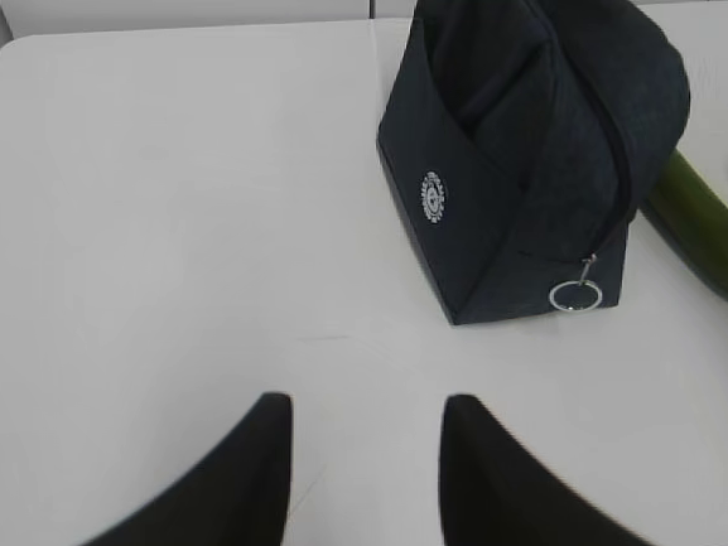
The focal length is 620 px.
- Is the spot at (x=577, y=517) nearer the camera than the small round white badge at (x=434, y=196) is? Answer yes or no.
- Yes
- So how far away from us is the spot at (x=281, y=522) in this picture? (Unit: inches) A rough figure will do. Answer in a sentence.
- The depth of the spot at (x=281, y=522) is 4 in.
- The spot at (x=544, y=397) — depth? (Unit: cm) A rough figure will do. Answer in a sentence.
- Relative to the camera, the spot at (x=544, y=397) sits at a depth of 35 cm.
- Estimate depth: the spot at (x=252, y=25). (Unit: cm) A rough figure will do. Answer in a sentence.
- From the lens, the spot at (x=252, y=25) is about 58 cm away.
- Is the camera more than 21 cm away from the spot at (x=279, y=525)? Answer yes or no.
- No
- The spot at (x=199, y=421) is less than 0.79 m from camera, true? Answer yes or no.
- Yes
